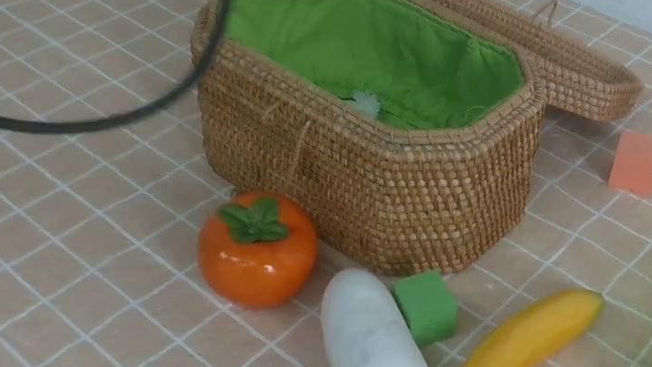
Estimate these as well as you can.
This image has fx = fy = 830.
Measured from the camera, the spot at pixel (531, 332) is fifty-three centimetres away.
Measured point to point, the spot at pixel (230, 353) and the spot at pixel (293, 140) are fifteen centimetres apart.
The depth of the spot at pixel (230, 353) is fifty-six centimetres.
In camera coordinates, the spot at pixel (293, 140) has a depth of fifty-nine centimetres.
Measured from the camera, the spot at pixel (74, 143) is seventy-five centimetres away.
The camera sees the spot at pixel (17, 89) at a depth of eighty-one centimetres.
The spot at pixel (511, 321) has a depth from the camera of fifty-four centimetres.
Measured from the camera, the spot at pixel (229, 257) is fifty-six centimetres away.
